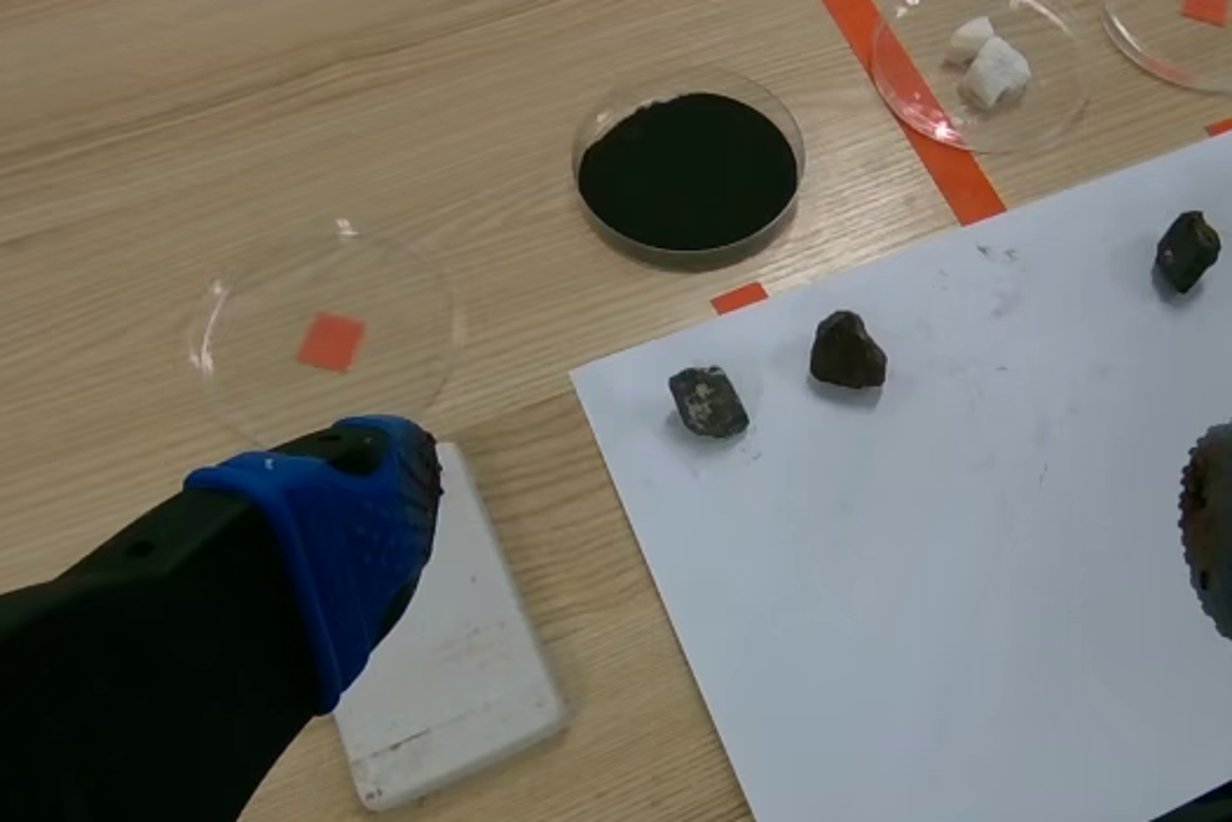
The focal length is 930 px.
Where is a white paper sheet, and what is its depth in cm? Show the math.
Position in the image: (1008, 570)
Endpoints: (957, 232), (1193, 798)
Size in the image = √((1193 - 957)² + (798 - 232)²) = 613 px
Real size ≈ 21.2 cm
Depth = focal length × real size / size in the image = 930 × 21.2 / 613 = 32.2 cm
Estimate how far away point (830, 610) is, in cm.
29.8
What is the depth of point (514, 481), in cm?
31.2
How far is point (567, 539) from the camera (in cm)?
30.5
